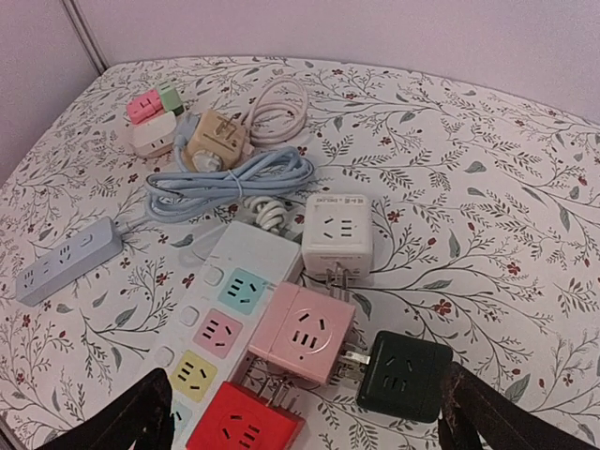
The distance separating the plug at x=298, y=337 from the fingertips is 0.12 m.
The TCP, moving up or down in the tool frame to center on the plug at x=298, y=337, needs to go 0.07 m down.
